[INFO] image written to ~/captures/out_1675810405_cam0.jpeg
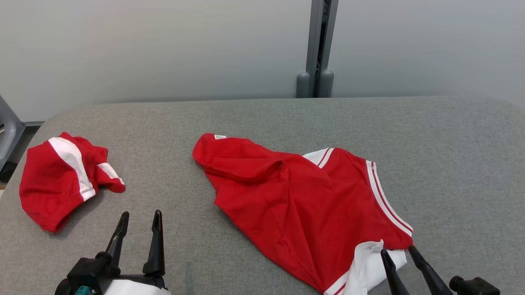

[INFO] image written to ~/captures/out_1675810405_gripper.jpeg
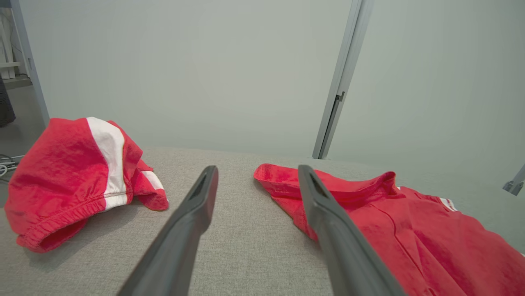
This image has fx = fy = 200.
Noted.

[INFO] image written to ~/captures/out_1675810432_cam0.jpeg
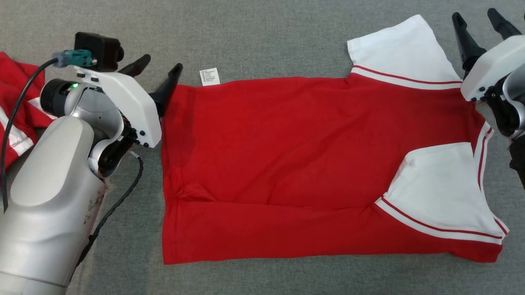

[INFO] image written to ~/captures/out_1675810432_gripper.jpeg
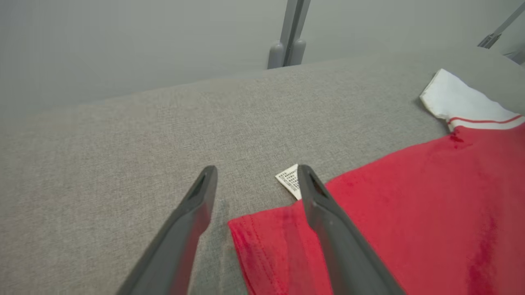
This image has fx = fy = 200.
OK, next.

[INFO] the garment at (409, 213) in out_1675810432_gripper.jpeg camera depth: 0.173m
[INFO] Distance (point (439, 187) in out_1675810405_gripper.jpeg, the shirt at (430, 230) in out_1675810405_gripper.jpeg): 0.273m
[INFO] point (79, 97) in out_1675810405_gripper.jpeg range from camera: 0.612m
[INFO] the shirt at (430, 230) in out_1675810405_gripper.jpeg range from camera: 0.242m
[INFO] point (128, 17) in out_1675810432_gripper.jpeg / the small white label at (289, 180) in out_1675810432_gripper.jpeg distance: 0.406m
